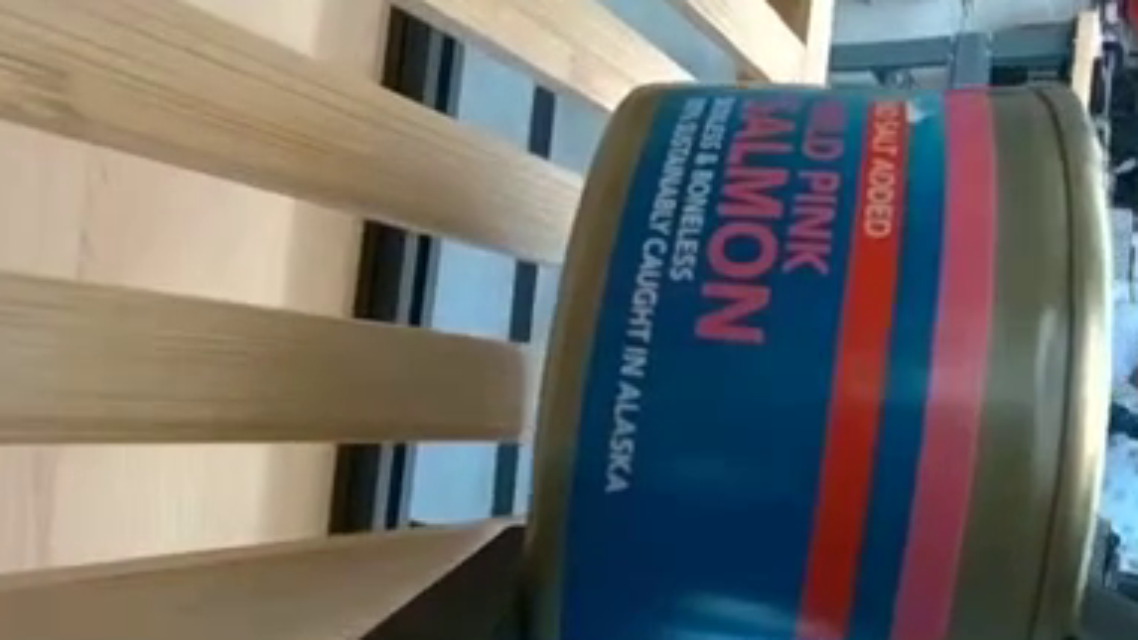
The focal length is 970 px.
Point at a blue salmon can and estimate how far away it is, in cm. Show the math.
Position in the image: (823, 442)
Opposite edges: (536, 411), (1095, 482)
Size in pixels = √((1095 - 536)² + (482 - 411)²) = 563 px
Actual size ≈ 4.7 cm
Distance = focal length · actual size / size in pixels = 970 · 4.7 / 563 = 8.1 cm
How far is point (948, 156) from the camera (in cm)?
8.5
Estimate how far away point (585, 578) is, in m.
0.086
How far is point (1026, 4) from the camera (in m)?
4.150
